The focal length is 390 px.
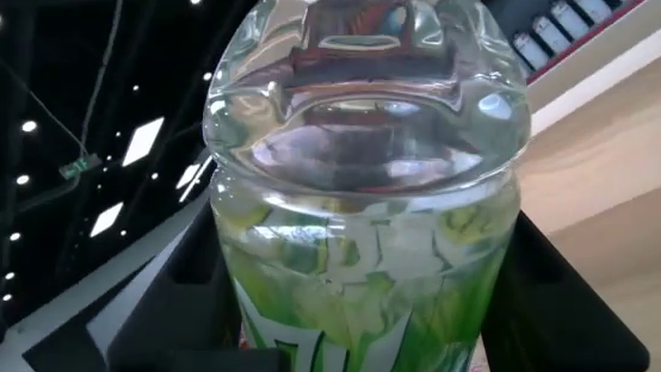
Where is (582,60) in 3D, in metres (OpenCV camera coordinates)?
(0.253, -0.126, 0.390)

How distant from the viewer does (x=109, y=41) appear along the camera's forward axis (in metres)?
2.734

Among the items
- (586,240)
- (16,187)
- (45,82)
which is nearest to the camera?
(586,240)

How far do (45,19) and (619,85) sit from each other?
2922 millimetres

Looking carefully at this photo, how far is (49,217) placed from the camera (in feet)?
12.421

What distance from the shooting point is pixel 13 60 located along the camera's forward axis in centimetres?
237.0

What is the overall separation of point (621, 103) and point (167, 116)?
3987 mm

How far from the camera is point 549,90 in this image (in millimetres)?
398

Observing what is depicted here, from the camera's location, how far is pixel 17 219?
3523 mm

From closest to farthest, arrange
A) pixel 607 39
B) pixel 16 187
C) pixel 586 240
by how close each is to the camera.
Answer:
pixel 607 39 < pixel 586 240 < pixel 16 187

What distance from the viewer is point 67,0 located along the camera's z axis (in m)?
2.306

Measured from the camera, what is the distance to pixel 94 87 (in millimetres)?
2975

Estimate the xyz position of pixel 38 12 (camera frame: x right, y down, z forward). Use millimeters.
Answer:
(-1717, -1024, 2257)

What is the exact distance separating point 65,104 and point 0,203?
3.731 ft

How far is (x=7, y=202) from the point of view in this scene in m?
3.295

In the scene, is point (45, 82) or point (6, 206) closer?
point (45, 82)

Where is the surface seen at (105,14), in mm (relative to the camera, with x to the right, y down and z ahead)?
(-1500, -1145, 2567)

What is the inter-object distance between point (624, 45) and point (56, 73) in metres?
3.225

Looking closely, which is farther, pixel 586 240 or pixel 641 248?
pixel 586 240

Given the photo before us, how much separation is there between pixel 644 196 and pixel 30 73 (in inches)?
126.09

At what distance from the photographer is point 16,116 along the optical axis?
2.695 metres

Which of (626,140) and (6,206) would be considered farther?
(6,206)

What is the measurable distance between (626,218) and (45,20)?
2976 mm
